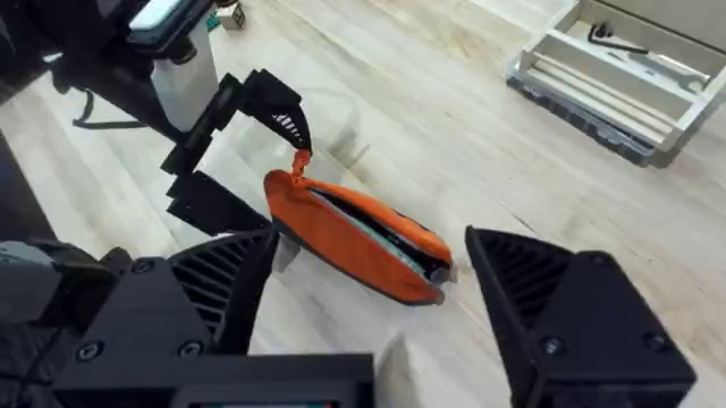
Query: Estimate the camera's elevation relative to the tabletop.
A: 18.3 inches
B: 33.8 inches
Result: A
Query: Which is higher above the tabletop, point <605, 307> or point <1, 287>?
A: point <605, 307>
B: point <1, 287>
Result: A
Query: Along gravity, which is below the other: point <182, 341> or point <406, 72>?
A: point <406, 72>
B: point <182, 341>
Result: A
